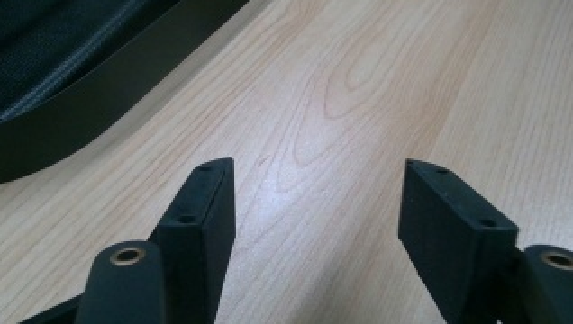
Q: I need to know: is point (60, 195) nearer the camera than point (54, 4) is?
A: yes
Q: I need to know: is point (550, 249) nearer the camera than point (541, 38) is?
A: yes
Q: I need to know: is point (145, 247) nearer the camera than point (307, 130) is?
A: yes
Q: I want to know how far point (177, 258) is from the camera.
A: 0.072 m
Q: what is distance between point (550, 249) and point (541, 38)
A: 0.176 m
